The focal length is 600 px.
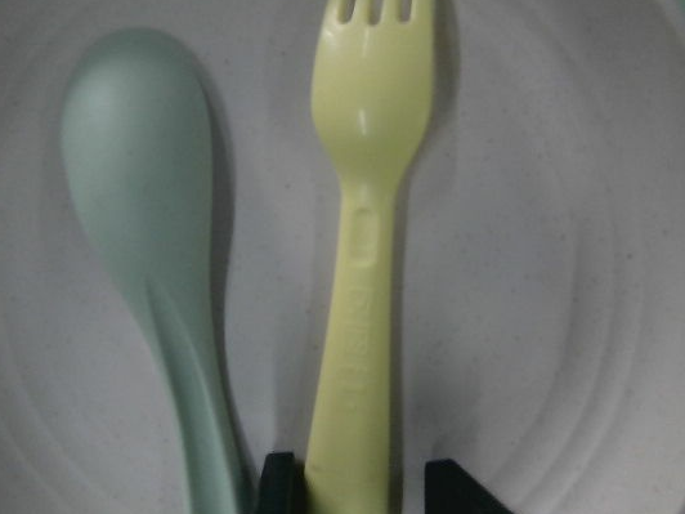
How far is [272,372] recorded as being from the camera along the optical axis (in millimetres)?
149

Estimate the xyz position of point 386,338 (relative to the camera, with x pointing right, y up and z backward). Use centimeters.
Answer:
(1.1, -1.9, -14.3)

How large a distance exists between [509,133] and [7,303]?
131mm

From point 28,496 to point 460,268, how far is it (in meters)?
0.124

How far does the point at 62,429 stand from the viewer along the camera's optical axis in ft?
0.499

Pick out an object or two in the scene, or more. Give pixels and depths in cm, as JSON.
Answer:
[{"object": "pale grey-green spoon", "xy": [142, 193], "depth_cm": 14.3}, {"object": "pale-yellow fork", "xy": [365, 220], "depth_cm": 14.3}]

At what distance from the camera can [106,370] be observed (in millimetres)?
152

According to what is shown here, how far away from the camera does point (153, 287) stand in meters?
0.147

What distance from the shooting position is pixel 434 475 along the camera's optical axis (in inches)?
5.57

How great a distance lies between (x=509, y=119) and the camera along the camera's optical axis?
0.140 metres

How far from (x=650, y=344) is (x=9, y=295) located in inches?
6.05

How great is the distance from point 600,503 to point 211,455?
92mm

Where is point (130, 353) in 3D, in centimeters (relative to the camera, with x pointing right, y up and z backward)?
(-5.5, -2.5, -15.1)

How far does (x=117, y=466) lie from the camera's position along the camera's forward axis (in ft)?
0.500

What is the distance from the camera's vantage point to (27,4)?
5.31 inches
